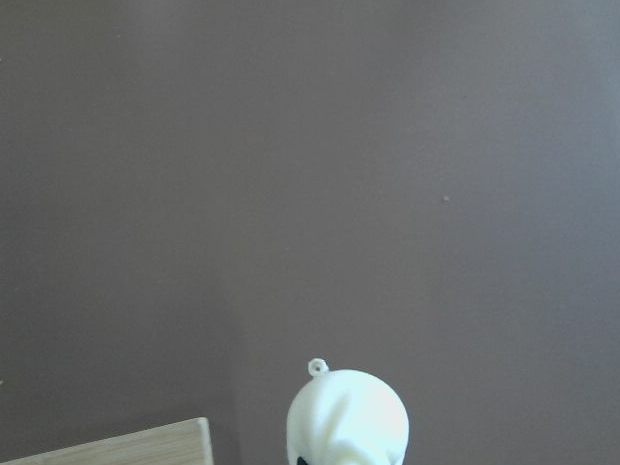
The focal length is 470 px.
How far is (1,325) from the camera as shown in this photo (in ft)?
0.868

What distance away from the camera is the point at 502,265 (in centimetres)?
29.0

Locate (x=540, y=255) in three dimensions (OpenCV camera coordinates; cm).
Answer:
(14.6, 1.5, 29.4)

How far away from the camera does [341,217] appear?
0.295 meters

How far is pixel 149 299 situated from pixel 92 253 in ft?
0.150

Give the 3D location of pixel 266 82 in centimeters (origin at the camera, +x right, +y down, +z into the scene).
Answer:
(-3.0, -10.4, 32.2)

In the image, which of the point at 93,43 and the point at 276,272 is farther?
the point at 93,43

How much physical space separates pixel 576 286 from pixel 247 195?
0.702ft

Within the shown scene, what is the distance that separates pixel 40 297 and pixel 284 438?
16.2 centimetres

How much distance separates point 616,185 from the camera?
31.2 cm

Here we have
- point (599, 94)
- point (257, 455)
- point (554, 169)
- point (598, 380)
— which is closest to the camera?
point (257, 455)

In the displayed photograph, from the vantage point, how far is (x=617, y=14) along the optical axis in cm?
35.7

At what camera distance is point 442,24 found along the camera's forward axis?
1.130 ft

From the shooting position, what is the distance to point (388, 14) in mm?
345

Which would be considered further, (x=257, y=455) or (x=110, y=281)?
(x=110, y=281)

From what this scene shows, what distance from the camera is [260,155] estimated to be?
30.5 cm

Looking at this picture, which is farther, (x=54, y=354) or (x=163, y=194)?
(x=163, y=194)

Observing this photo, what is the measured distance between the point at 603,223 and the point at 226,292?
0.809ft

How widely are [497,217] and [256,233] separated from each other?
15.5 centimetres

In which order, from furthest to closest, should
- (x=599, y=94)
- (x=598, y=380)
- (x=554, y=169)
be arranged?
(x=599, y=94) > (x=554, y=169) > (x=598, y=380)

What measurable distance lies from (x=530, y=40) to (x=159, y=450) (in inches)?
14.38

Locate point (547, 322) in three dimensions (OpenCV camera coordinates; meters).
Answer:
(0.144, 0.055, 0.281)

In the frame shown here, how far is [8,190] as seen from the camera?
289 mm
